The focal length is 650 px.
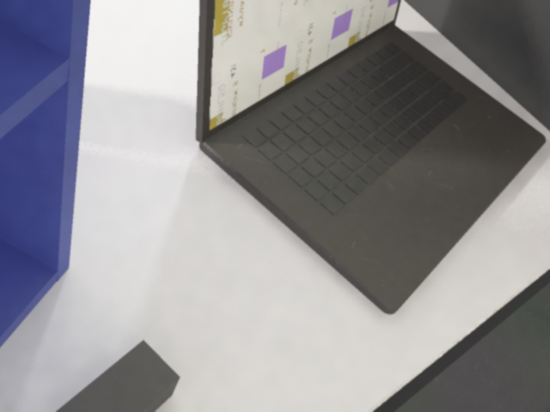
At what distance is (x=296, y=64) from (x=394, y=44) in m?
0.170

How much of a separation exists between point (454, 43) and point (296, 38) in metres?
0.286

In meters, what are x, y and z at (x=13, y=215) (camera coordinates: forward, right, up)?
(0.428, -0.174, -0.006)

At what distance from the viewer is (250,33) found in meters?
0.549

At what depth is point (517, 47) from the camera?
0.749 meters

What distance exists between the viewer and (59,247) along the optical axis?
0.433 m

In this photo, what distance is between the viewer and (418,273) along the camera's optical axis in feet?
1.818

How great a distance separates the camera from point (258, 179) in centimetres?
56.6

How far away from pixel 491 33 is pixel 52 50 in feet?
1.962

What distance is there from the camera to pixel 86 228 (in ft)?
1.641

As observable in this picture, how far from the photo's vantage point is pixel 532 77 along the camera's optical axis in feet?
2.458

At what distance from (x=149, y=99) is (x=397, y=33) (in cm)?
32.7

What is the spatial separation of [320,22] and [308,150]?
0.132 metres

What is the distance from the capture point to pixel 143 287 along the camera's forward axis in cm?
48.4

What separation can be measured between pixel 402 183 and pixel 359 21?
0.652 feet

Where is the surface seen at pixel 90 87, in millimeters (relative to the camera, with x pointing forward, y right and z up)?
(591, -169, 108)

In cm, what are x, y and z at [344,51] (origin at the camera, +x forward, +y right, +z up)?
(70.8, 7.5, 16.9)

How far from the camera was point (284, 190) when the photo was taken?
56.7 cm
